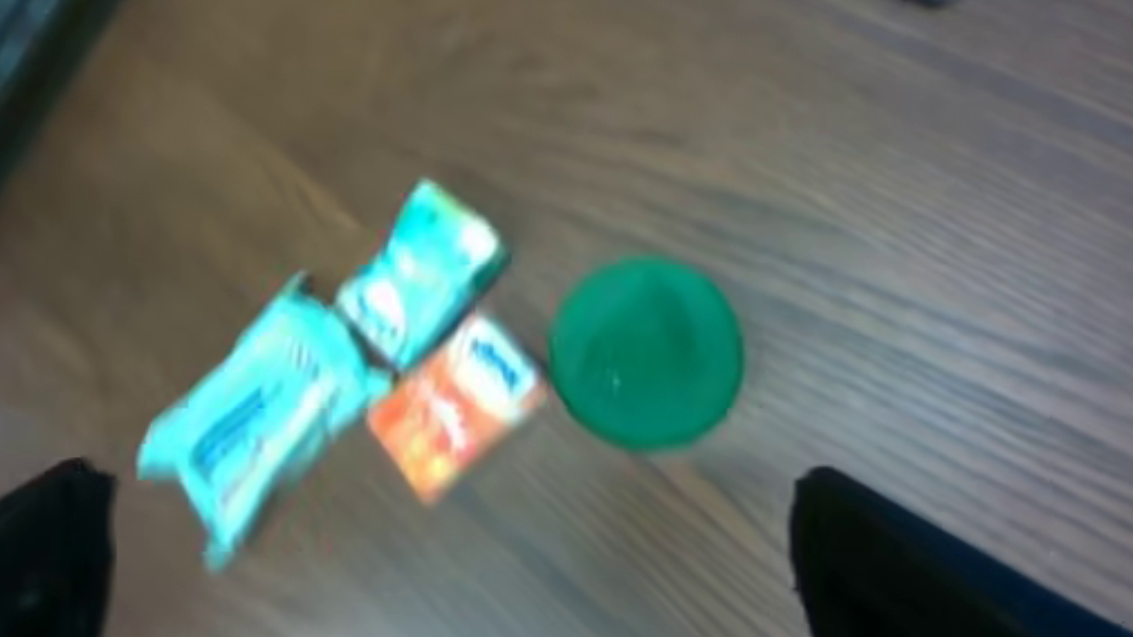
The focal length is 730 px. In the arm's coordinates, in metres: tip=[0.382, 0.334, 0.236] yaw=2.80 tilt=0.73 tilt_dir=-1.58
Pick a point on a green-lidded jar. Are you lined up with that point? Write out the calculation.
Green-lidded jar: at (647, 355)
Going straight down, the gripper lands at: (626, 447)
Offset right in the picture ~ 0.016 m
Offset up in the picture ~ 0.032 m
Picture right, in the arm's axes = (cos(yaw), sin(yaw)) = (cos(2.80), sin(2.80)) = (-0.942, 0.335)
Picture up, in the arm's axes = (-sin(yaw), cos(yaw)) = (-0.335, -0.942)
Move = offset right * picture right + offset up * picture up = 0.016 * (-0.942, 0.335) + 0.032 * (-0.335, -0.942) = (-0.026, -0.025) m
Target = tip + move = (0.382, 0.334) + (-0.026, -0.025) = (0.356, 0.309) m
Length of the move = sqrt((-0.026)**2 + (-0.025)**2) = 0.036 m
Lined up (within 0.02 m)? 0.036 >= 0.02, so no
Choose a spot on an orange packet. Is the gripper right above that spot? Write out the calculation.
Orange packet: at (461, 411)
Going straight down, the gripper lands at: (626, 447)
Offset right in the picture ~ -0.067 m
Offset up in the picture ~ 0.014 m
Picture right, in the arm's axes = (cos(yaw), sin(yaw)) = (cos(2.80), sin(2.80)) = (-0.942, 0.335)
Picture up, in the arm's axes = (-sin(yaw), cos(yaw)) = (-0.335, -0.942)
Move = offset right * picture right + offset up * picture up = -0.067 * (-0.942, 0.335) + 0.014 * (-0.335, -0.942) = (0.058, -0.036) m
Target = tip + move = (0.382, 0.334) + (0.058, -0.036) = (0.440, 0.298) m
Length of the move = sqrt(0.058**2 + (-0.036)**2) = 0.068 m
Lined up (within 0.02 m)? 0.068 >= 0.02, so no
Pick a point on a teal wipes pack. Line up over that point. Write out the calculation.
Teal wipes pack: at (252, 425)
Going straight down, the gripper lands at: (626, 447)
Offset right in the picture ~ -0.175 m
Offset up in the picture ~ 0.008 m
Picture right, in the arm's axes = (cos(yaw), sin(yaw)) = (cos(2.80), sin(2.80)) = (-0.942, 0.335)
Picture up, in the arm's axes = (-sin(yaw), cos(yaw)) = (-0.335, -0.942)
Move = offset right * picture right + offset up * picture up = -0.175 * (-0.942, 0.335) + 0.008 * (-0.335, -0.942) = (0.162, -0.066) m
Target = tip + move = (0.382, 0.334) + (0.162, -0.066) = (0.544, 0.268) m
Length of the move = sqrt(0.162**2 + (-0.066)**2) = 0.175 m
Lined up before moving (within 0.02 m)? 0.175 >= 0.02, so no
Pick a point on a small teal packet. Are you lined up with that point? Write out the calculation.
Small teal packet: at (425, 252)
Going straight down, the gripper lands at: (626, 447)
Offset right in the picture ~ -0.085 m
Offset up in the picture ~ 0.087 m
Picture right, in the arm's axes = (cos(yaw), sin(yaw)) = (cos(2.80), sin(2.80)) = (-0.942, 0.335)
Picture up, in the arm's axes = (-sin(yaw), cos(yaw)) = (-0.335, -0.942)
Move = offset right * picture right + offset up * picture up = -0.085 * (-0.942, 0.335) + 0.087 * (-0.335, -0.942) = (0.051, -0.110) m
Target = tip + move = (0.382, 0.334) + (0.051, -0.110) = (0.433, 0.224) m
Length of the move = sqrt(0.051**2 + (-0.110)**2) = 0.121 m
Lined up (within 0.02 m)? 0.121 >= 0.02, so no
